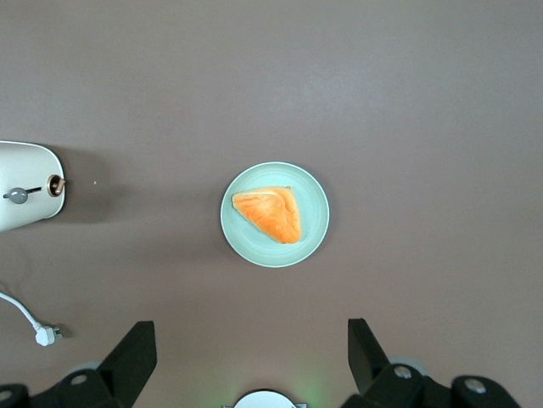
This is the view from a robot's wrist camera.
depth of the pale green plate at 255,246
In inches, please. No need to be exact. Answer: 25
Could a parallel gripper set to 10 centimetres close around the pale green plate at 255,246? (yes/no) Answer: no
